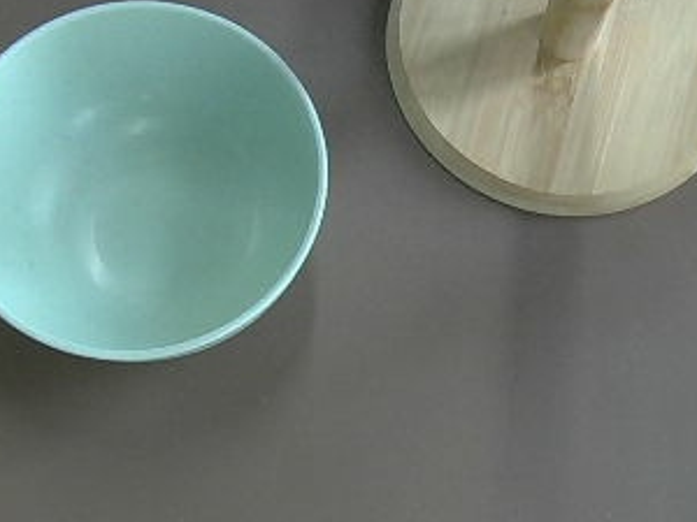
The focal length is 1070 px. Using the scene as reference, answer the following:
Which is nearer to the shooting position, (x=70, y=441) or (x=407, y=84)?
(x=70, y=441)

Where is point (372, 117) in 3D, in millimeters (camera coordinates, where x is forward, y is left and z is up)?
(451, -10, 59)

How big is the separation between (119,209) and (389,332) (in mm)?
117

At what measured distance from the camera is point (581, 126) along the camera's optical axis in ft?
1.431

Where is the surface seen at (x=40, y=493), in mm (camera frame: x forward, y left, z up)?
(405, 116, -88)

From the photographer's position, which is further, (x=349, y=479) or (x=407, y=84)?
(x=407, y=84)

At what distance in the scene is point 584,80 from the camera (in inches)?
17.40

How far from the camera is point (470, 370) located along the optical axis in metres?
0.417

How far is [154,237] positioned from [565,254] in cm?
16.4

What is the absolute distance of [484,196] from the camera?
17.29 inches

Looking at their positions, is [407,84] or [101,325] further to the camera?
[407,84]

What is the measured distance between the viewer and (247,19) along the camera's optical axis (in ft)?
1.528

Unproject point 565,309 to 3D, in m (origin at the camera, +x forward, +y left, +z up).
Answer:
(0.424, -0.086, -0.019)

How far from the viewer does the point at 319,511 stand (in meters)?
0.401

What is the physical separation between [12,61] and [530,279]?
0.210m

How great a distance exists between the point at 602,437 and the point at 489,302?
6.9 centimetres

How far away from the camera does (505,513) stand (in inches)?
15.72

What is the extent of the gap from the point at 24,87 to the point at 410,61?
0.491 ft

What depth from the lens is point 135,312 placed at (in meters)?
0.414

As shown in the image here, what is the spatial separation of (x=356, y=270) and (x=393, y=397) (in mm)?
54

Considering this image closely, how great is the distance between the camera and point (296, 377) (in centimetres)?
41.7
